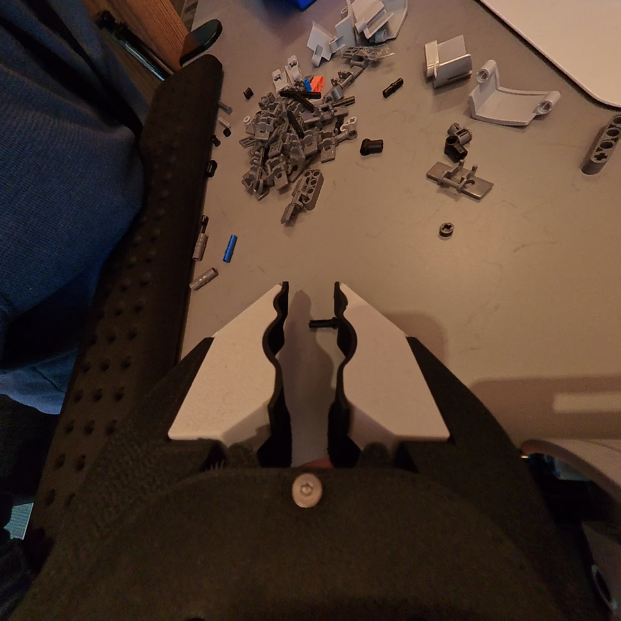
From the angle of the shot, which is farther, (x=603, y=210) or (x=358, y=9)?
(x=358, y=9)

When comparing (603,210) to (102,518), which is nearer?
(102,518)

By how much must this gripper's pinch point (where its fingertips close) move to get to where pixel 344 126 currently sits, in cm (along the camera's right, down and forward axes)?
(2.7, -13.3, 5.8)

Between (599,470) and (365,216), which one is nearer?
(599,470)

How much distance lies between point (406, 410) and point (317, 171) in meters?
0.188

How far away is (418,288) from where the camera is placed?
150 millimetres

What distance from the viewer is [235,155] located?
0.258 metres

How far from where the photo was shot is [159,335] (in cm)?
19.2

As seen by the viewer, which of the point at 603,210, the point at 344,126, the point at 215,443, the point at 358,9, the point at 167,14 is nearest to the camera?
the point at 215,443

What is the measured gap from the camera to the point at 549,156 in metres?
0.147

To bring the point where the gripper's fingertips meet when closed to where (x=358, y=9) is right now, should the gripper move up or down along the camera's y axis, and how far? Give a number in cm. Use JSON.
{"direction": "up", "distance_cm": 25.6}

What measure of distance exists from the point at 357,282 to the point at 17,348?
10.55 inches

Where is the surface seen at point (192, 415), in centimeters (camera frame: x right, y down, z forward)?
(-3.0, 2.7, 6.7)

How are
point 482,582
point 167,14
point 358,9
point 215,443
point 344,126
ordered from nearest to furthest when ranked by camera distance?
point 482,582, point 215,443, point 344,126, point 358,9, point 167,14

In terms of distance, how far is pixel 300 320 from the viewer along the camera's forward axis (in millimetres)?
171

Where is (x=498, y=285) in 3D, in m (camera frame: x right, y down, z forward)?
(0.098, -0.013, 0.135)

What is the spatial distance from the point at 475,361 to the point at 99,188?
29.1 centimetres

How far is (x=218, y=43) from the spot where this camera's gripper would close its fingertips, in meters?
0.422

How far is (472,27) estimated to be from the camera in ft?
0.652

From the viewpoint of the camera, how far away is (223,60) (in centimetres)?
33.3

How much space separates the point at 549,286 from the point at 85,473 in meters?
0.290

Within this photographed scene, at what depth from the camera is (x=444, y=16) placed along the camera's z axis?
21.3cm

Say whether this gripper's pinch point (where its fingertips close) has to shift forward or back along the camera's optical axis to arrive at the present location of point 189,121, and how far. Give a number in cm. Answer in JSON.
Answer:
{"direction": "forward", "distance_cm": 11.8}

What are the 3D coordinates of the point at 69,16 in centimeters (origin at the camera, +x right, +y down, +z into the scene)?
(-20.0, -24.4, 21.6)

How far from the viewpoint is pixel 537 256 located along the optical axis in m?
0.133

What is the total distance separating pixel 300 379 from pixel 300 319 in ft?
0.126

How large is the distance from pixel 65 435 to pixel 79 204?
17.1 cm
